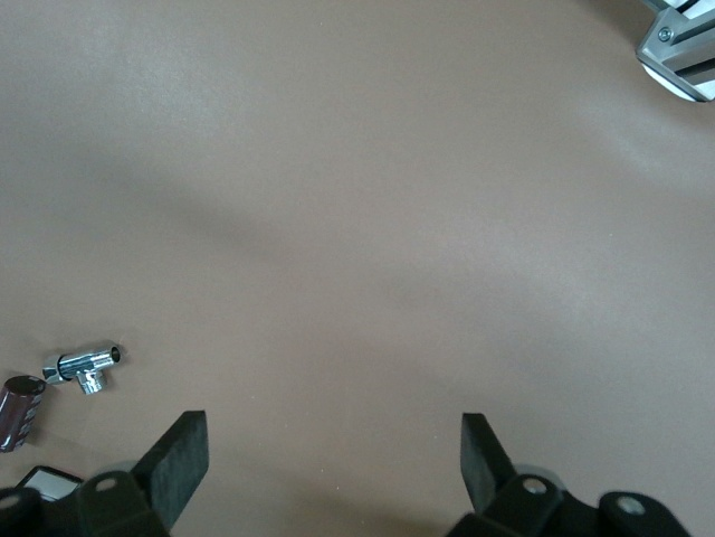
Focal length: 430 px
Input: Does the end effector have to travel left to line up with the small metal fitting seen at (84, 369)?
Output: Yes.
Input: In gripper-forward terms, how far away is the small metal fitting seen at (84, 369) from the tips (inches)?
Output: 8.2 inches more.
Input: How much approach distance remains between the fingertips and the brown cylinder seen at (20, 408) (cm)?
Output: Estimated 20.4 centimetres.
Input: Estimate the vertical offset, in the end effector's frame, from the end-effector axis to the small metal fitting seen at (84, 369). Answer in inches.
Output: Shift 1.6 inches down.
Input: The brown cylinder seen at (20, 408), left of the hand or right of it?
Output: Hmm, left.
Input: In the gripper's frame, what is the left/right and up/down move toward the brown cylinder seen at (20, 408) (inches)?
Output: It's 11.3 inches left and 2.9 inches down.
